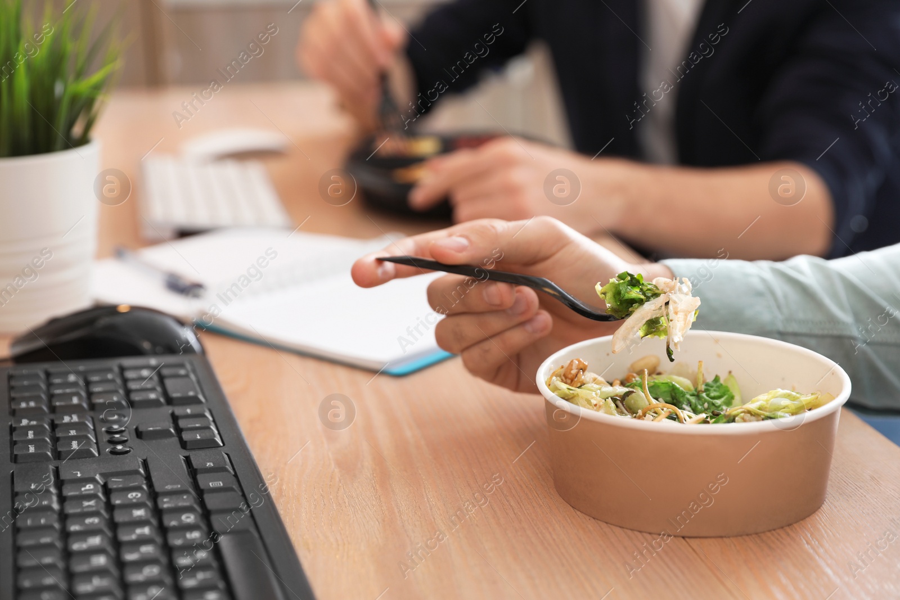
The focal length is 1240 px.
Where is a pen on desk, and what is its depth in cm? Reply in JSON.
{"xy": [165, 274], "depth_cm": 92.4}
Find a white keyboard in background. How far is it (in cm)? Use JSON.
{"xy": [207, 196], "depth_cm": 115.2}
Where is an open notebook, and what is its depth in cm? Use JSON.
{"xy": [286, 296], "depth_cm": 89.5}
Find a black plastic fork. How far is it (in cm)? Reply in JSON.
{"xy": [506, 278], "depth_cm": 67.6}
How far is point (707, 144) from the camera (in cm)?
127.0
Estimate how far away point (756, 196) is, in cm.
104.7
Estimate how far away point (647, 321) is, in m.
0.652
